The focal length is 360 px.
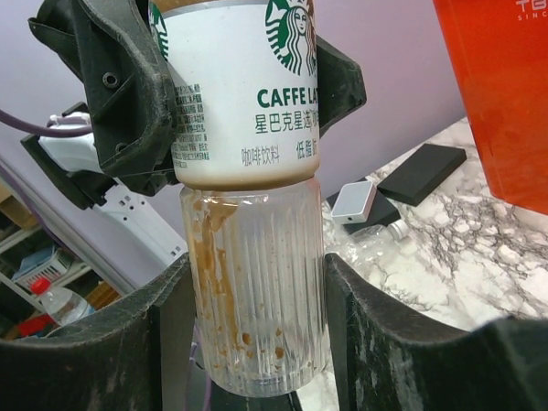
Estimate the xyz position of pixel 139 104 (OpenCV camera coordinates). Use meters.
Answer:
(-0.054, -0.040, 0.145)

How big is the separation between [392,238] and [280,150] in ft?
1.940

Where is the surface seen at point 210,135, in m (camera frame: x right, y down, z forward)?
(-0.018, -0.020, 0.103)

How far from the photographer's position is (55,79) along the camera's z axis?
66.5cm

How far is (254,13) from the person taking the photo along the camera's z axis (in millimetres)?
95

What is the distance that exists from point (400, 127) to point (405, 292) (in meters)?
0.465

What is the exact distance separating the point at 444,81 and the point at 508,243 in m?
0.474

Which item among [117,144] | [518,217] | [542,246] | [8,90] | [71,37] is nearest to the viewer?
[117,144]

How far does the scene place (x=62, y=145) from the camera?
417 millimetres

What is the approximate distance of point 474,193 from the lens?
0.635 m

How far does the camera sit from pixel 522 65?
41.1cm

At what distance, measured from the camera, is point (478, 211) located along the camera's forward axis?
1.966 ft

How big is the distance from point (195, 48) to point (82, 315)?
781mm

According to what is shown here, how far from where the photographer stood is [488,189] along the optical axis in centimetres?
62.2

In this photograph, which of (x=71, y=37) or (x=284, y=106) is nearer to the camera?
(x=284, y=106)

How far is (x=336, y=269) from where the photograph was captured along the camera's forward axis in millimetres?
116

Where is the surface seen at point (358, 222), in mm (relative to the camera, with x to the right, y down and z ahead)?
(163, 34, 692)

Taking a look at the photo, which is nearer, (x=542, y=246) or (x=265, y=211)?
(x=265, y=211)

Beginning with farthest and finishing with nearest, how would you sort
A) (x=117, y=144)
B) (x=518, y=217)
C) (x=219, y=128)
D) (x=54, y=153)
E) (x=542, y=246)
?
(x=518, y=217) > (x=542, y=246) > (x=54, y=153) > (x=117, y=144) > (x=219, y=128)

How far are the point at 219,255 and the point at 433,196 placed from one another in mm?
657

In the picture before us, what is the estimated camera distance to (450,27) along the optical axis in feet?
1.503

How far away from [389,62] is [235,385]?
0.814 meters

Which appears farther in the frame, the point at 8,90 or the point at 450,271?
the point at 8,90
